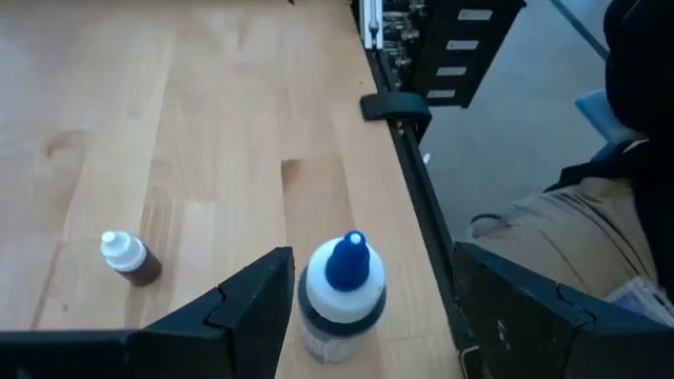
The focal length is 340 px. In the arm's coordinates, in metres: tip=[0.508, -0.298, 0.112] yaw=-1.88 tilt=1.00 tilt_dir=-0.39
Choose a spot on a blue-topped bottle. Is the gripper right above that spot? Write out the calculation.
Blue-topped bottle: at (342, 279)
Where the gripper would land: (367, 260)
Gap right in the picture ≈ -0.009 m
Gap up in the picture ≈ -0.008 m
Picture right, in the arm's axes = (cos(yaw), sin(yaw)) = (cos(-1.88), sin(-1.88)) = (-0.304, -0.953)
Picture up, in the arm's axes = (-sin(yaw), cos(yaw)) = (0.953, -0.304)
Move = gap right × picture right + gap up × picture up = -0.009 × (-0.304, -0.953) + (-0.008) × (0.953, -0.304) = (-0.005, 0.011) m
Target = tip + move = (0.508, -0.298) + (-0.005, 0.011) = (0.503, -0.287) m
Length of the move = √((-0.005)² + 0.011²) = 0.012 m
Lined up (within 0.02 m)? 0.012 < 0.02, so yes
